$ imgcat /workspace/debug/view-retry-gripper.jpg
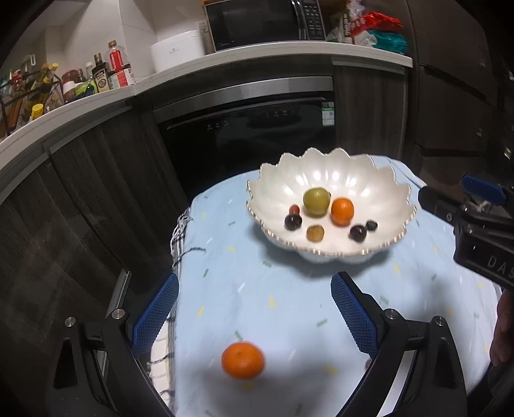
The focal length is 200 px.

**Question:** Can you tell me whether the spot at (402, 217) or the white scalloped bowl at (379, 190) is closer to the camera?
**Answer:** the spot at (402, 217)

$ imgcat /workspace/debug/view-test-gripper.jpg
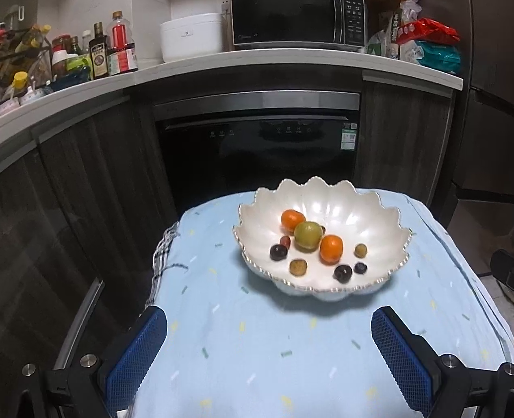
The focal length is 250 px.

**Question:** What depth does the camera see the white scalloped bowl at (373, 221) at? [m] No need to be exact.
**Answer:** roughly 0.42 m

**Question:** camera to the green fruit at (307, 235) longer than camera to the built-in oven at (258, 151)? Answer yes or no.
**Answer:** no

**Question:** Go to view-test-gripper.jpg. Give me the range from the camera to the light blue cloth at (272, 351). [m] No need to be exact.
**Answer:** roughly 0.27 m

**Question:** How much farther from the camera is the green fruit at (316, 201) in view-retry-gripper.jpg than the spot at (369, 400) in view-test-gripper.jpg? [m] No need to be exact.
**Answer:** 0.11 m

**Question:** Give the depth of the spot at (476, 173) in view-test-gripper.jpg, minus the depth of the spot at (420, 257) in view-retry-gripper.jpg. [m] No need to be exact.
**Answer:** 0.33 m

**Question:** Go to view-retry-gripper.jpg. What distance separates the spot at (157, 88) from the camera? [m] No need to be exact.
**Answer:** roughly 0.45 m

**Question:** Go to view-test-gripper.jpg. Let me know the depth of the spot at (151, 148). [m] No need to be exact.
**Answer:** roughly 0.70 m

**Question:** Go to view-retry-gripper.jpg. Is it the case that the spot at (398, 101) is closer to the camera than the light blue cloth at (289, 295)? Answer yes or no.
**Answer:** no

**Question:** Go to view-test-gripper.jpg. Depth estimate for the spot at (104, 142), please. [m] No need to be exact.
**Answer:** roughly 0.49 m

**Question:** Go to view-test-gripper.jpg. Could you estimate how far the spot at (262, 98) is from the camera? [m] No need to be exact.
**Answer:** roughly 0.61 m

